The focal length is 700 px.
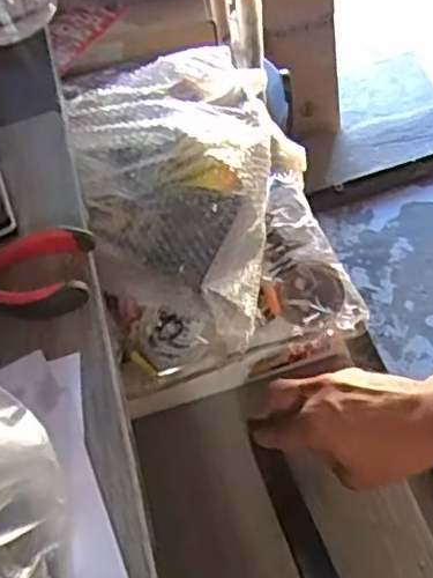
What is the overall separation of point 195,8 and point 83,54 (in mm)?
133

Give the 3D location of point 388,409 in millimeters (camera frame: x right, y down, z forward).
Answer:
(126, 87, 516)

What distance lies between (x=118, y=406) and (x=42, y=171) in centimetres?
17.8

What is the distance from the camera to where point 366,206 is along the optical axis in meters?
1.758

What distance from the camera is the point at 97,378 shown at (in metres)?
0.379

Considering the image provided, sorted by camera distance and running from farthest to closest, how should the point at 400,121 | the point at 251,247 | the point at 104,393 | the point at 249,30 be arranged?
the point at 400,121
the point at 249,30
the point at 251,247
the point at 104,393

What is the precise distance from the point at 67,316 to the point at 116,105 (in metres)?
0.258

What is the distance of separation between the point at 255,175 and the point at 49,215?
0.626ft

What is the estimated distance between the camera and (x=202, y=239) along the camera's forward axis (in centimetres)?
54.2

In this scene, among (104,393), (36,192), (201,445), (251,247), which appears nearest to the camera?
(104,393)

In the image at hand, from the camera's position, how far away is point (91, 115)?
59.5 centimetres

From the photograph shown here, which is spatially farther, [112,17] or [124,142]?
[112,17]

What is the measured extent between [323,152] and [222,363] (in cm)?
125.4

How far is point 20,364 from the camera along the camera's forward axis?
1.277 ft

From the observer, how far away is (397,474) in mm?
516

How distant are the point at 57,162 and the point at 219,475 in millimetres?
329

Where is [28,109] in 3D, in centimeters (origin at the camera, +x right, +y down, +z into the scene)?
(-15.7, -15.2, 59.3)

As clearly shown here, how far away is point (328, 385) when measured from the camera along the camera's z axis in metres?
0.543

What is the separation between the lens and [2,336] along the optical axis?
15.72 inches

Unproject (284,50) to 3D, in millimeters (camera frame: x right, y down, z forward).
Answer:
(164, -584, 1646)

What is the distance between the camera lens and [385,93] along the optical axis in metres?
2.138

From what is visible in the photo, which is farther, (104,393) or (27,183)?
(27,183)
